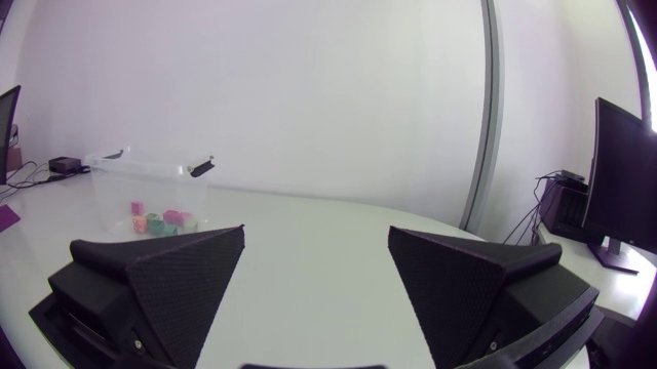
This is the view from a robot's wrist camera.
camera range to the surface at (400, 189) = 83.8 centimetres
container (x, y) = (143, 175)
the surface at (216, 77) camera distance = 71.6 centimetres
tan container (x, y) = not in this picture
